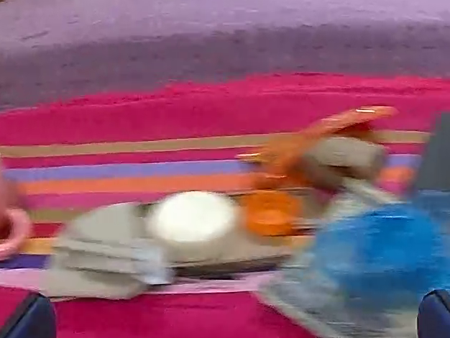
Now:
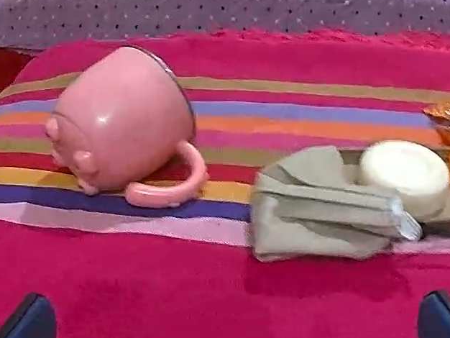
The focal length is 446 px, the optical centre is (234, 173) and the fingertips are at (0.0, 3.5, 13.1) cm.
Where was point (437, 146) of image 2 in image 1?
[242, 190]
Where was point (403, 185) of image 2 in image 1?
[180, 234]
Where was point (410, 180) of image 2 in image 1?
[190, 229]
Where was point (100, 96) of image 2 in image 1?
out of view
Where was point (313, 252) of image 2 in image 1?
[83, 295]
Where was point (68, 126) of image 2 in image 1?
out of view
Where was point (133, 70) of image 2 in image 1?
out of view
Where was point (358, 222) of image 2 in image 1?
[116, 270]
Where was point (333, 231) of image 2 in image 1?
[104, 277]
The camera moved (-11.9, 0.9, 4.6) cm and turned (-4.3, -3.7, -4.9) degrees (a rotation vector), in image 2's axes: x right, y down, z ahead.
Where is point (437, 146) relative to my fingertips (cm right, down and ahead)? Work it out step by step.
Same point in image 1: (242, 190)
Lens distortion: too large to triangulate
Estimated depth ~ 29.9 cm
Right of the camera ~ 14.7 cm
Down from the camera ~ -2.0 cm
From the fingertips = (right, down, depth) - fingertips = (14.7, -2.0, 29.9) - (0.0, 3.5, 13.1) = (14.7, -5.5, 16.8) cm
Is that point where the fingertips would close? no
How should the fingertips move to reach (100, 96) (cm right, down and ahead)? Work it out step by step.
Same point in image 1: out of view, so can't triangulate
Estimated depth ~ 23.9 cm
Right of the camera ~ -7.5 cm
Down from the camera ~ -4.3 cm
From the fingertips = (right, down, depth) - fingertips = (-7.5, -4.3, 23.9) - (0.0, 3.5, 13.1) = (-7.5, -7.8, 10.8) cm
Is that point where the fingertips would close? no
